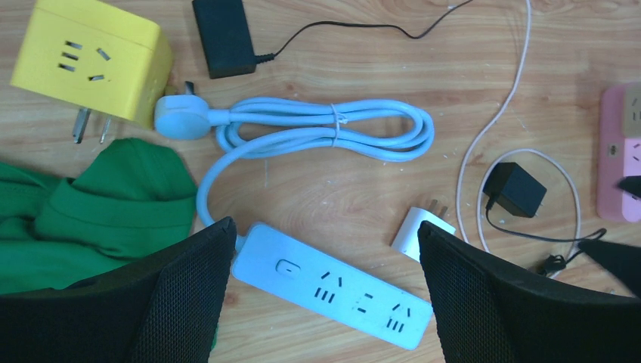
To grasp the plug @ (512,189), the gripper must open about 55 mm.
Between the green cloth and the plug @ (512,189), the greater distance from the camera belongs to the plug.
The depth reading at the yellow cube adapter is 176 mm.
